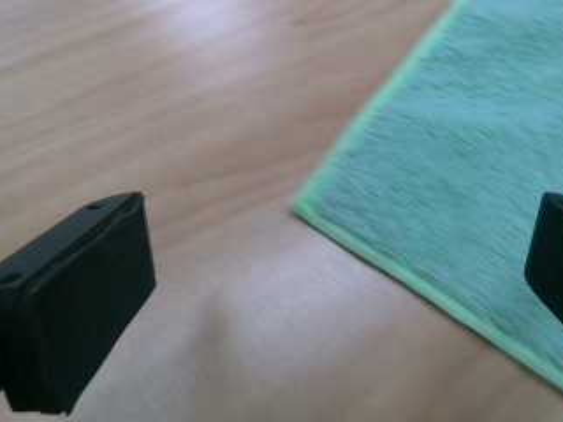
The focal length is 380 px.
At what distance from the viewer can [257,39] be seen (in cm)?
18.1

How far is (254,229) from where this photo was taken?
0.453 feet

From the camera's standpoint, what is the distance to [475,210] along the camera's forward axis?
133 mm

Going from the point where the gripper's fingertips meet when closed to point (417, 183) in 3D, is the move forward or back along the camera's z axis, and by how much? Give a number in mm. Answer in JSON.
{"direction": "forward", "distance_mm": 30}

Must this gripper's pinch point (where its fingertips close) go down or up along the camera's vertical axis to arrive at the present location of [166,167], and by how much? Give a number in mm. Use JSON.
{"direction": "up", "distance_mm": 19}

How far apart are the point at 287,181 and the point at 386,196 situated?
0.037 meters

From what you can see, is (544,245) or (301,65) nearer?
(544,245)

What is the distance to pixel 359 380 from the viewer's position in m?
0.113

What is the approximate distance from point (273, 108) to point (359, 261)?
0.075 m

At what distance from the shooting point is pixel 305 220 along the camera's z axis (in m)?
0.138

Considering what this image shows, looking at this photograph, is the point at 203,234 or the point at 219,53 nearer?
the point at 203,234

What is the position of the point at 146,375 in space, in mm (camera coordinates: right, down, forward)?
(-41, 50, 120)

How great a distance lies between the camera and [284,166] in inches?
5.86

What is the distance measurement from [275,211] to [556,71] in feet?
0.461

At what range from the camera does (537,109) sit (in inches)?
5.93

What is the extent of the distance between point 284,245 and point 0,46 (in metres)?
0.171

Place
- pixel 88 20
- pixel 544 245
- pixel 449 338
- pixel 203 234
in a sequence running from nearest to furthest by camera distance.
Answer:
pixel 544 245, pixel 449 338, pixel 203 234, pixel 88 20

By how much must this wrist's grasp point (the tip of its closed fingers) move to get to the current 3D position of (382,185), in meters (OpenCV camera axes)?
(0.018, -0.012, 0.031)

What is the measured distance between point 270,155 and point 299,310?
2.42 inches

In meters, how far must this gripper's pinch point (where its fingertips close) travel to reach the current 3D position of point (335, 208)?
0.029

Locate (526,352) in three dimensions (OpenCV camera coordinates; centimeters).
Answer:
(7.6, 4.4, 11.1)

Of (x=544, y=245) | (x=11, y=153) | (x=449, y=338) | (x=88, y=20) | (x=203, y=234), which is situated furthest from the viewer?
(x=88, y=20)

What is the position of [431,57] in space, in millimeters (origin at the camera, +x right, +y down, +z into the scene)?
(69, -70, 168)

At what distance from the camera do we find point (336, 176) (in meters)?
0.144

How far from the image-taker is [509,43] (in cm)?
16.8

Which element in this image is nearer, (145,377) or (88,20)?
(145,377)
